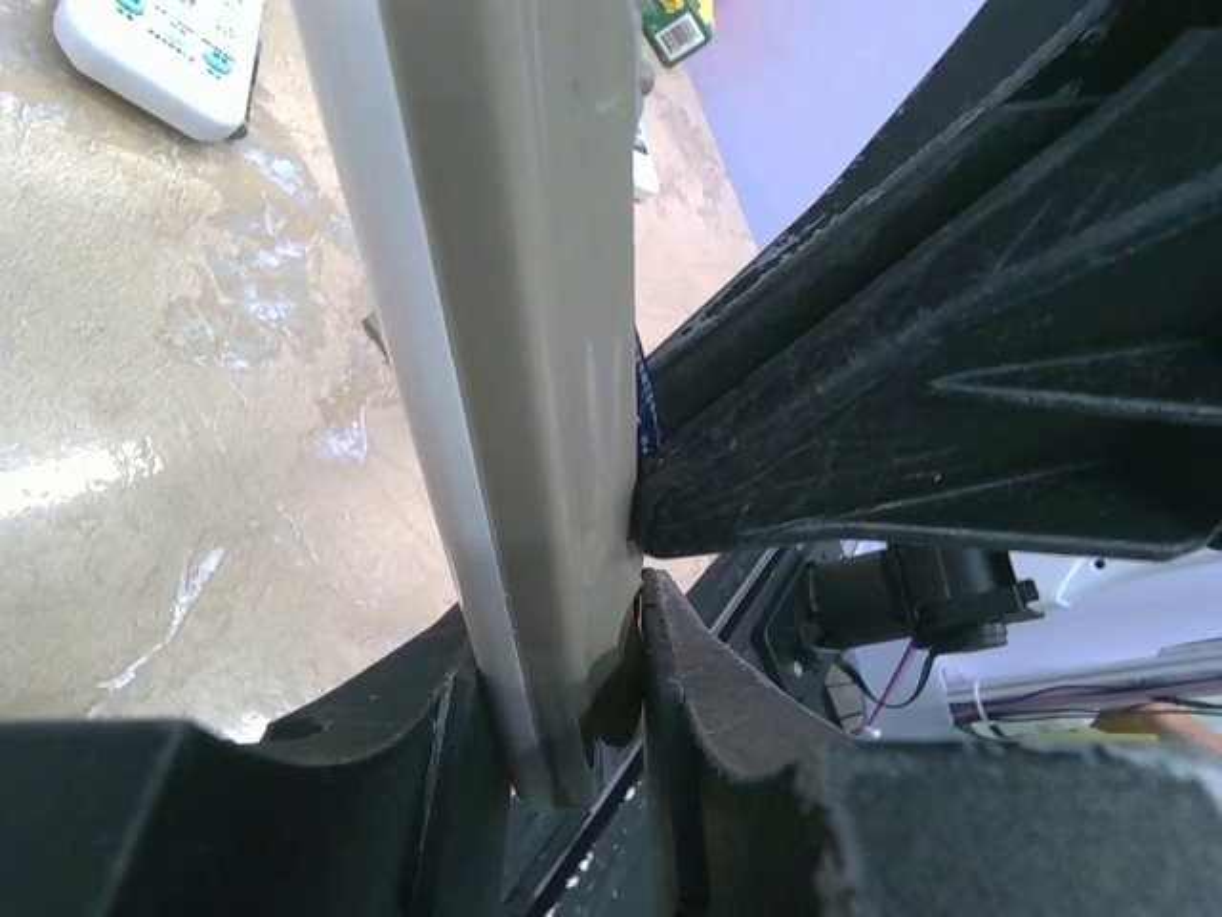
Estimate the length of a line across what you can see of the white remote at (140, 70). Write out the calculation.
Physical span ≈ 4.8 cm
Opposite edges: (79, 70), (252, 70)
Apparent span = 252 - 79 = 173 px
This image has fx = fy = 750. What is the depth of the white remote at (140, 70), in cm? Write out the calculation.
Depth = focal length × physical span / apparent span = 750 × 4.8 / 173 = 20.8 cm
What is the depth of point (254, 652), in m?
0.207
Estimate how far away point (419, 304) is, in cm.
5.6
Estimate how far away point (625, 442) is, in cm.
8.2
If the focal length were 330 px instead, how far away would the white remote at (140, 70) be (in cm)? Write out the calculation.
Depth = focal length × physical span / apparent span = 330 × 4.8 / 173 = 9.2 cm
